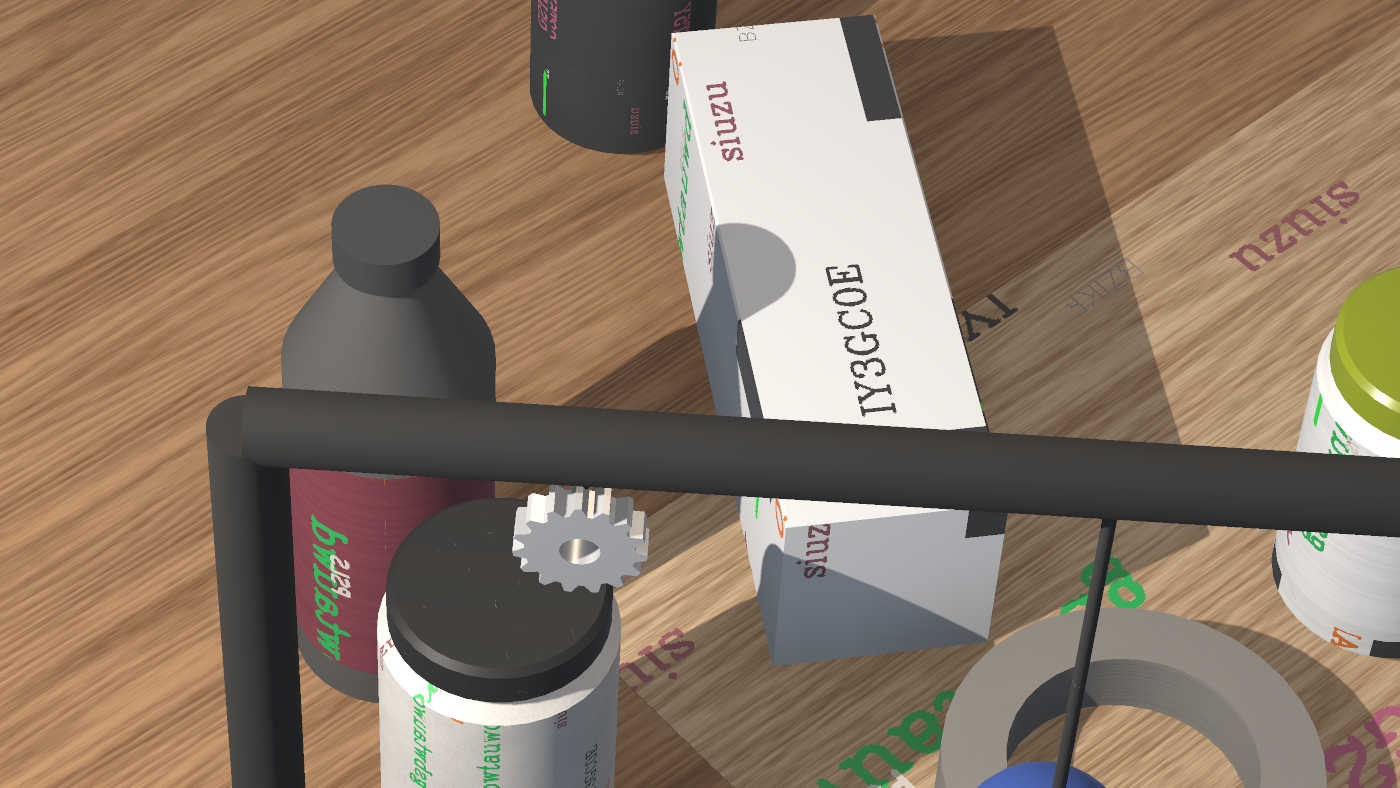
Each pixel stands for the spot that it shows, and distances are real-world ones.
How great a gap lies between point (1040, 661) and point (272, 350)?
27.8 centimetres

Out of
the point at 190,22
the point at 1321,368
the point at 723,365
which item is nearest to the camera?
the point at 1321,368

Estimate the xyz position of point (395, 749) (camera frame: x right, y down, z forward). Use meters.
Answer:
(-0.085, 0.100, 1.188)

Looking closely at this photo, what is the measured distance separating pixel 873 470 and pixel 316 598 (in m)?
0.428

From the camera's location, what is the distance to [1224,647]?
4.229 ft

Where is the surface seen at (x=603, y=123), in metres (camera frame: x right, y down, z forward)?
(-0.032, -0.091, 1.424)

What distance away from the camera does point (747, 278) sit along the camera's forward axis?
131.4 centimetres

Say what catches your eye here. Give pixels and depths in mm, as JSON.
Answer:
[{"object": "box", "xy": [826, 323], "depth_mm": 1304}, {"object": "gear", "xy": [580, 537], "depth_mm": 887}]

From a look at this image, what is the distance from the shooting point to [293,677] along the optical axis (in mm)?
937

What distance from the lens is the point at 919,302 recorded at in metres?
1.311

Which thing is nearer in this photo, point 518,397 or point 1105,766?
point 1105,766

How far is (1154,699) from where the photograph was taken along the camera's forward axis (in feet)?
4.258

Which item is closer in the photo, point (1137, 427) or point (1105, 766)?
point (1105, 766)

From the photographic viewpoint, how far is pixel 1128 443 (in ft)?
2.865

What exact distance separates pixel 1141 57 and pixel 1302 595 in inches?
9.88

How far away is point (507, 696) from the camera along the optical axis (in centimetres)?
114.8

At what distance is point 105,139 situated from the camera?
1.437 m

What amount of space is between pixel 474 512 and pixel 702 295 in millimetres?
219
